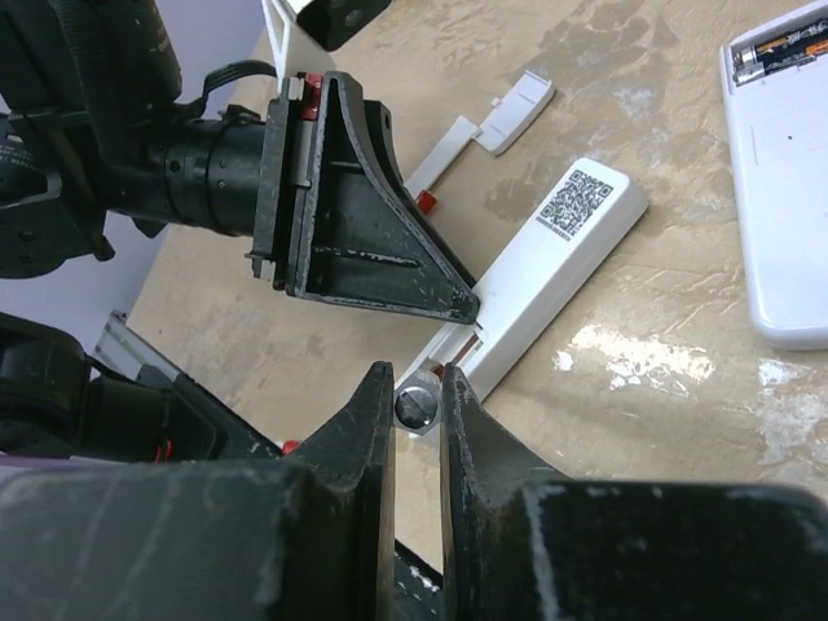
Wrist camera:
**Question:** How wide is the QR label at (582, 194) from the gripper's point of view? In inches, please.
**Answer:** 1 in.

